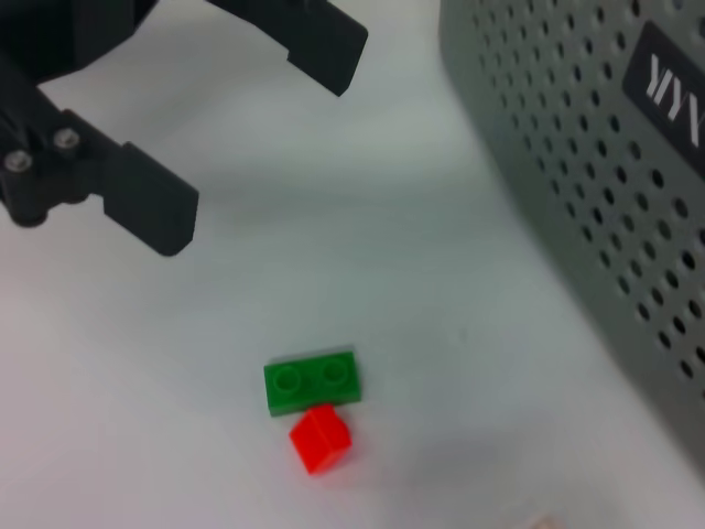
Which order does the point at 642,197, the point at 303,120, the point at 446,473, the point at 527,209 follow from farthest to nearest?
the point at 303,120
the point at 527,209
the point at 446,473
the point at 642,197

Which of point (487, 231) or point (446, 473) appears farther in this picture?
point (487, 231)

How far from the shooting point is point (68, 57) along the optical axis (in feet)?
0.58

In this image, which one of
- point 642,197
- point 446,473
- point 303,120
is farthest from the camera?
point 303,120

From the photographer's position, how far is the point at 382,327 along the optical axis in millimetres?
249

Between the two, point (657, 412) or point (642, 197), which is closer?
point (642, 197)

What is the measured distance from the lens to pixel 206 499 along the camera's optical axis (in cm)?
22.1

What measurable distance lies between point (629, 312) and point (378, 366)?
8.6 centimetres

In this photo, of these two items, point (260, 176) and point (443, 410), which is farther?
point (260, 176)

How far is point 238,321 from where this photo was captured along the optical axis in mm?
251

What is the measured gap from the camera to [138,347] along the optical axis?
24.7 cm

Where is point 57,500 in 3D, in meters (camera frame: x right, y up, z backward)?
(-0.099, -0.077, -0.221)

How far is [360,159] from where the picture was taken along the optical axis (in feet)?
0.94

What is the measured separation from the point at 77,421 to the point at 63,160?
121 millimetres

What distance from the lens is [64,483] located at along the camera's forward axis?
0.735 ft

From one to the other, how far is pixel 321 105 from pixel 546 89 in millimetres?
118

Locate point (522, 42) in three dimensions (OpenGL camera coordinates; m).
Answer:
(0.053, 0.073, -0.217)

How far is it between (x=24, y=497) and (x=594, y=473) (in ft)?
0.62

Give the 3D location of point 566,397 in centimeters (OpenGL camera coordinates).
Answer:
(7.3, -4.6, -23.5)

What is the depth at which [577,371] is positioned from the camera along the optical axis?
0.784 feet

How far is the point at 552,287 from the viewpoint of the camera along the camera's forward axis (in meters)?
0.26

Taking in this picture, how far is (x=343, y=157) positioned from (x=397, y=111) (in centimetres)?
3.4

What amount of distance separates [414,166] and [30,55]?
0.517ft
